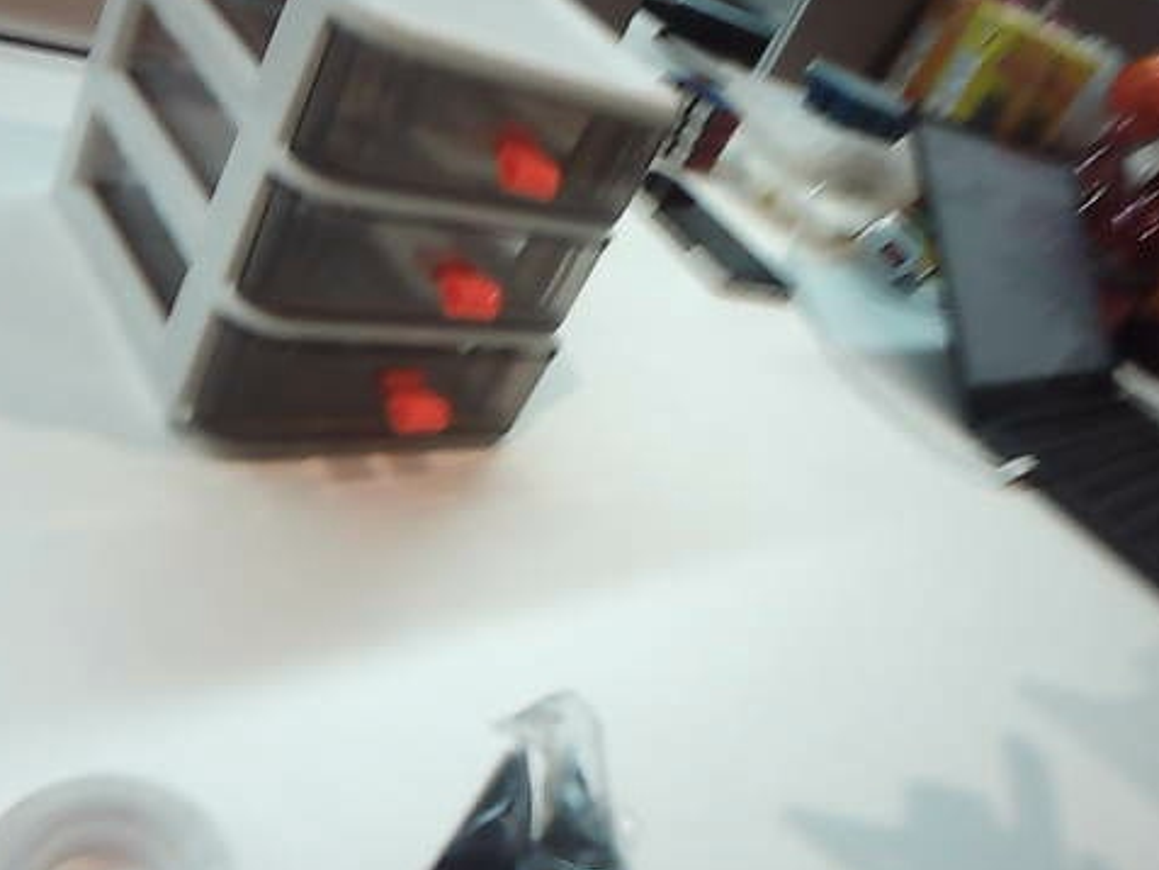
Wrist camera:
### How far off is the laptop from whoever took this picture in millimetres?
796 mm

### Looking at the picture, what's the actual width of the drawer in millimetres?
37 mm

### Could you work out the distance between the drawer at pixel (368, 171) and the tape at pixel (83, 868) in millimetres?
191 mm

